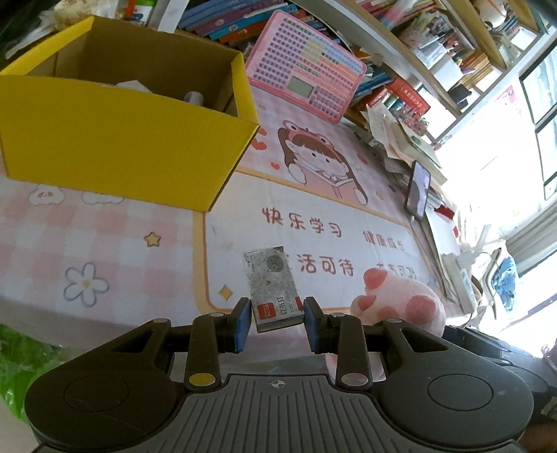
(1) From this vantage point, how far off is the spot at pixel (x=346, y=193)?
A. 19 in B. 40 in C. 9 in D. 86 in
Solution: A.
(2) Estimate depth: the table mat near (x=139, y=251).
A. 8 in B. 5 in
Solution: A.
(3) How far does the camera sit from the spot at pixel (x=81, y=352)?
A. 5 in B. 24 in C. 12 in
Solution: A.
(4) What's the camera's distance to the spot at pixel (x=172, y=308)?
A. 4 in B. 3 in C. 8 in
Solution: C.
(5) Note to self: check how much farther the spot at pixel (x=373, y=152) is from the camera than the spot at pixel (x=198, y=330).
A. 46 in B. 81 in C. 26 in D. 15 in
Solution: C.
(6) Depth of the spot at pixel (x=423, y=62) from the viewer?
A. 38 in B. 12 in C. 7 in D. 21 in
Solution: D.
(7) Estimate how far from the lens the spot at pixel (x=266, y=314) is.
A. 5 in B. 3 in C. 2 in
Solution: A.
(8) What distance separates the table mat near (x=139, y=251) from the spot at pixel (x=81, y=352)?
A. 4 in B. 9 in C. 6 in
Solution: A.
